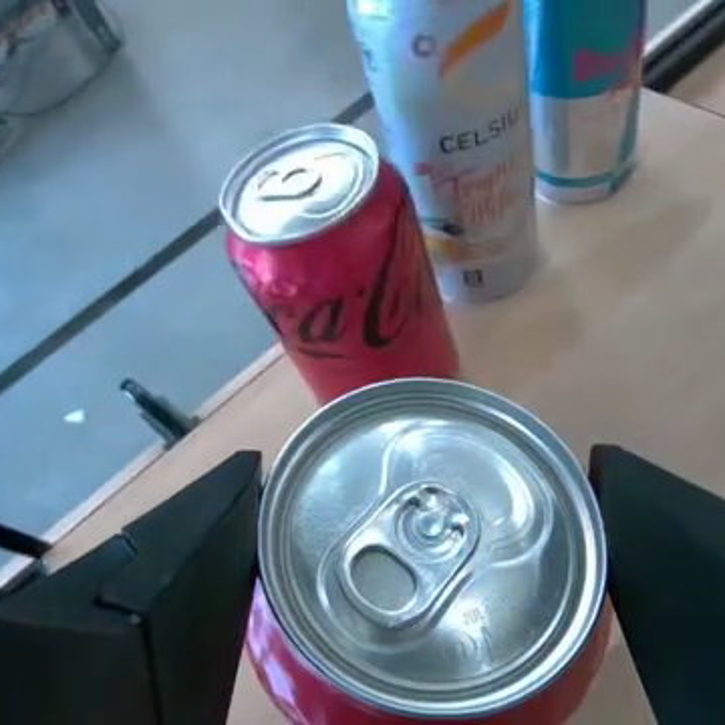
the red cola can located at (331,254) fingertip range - 4.2 inches
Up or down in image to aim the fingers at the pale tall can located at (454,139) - up
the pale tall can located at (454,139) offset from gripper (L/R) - right: 0.8 inches
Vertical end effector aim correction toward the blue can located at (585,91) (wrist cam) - up
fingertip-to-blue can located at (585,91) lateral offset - right: 3.2 inches
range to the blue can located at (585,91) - 10.9 inches
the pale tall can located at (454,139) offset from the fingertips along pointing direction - 6.0 inches
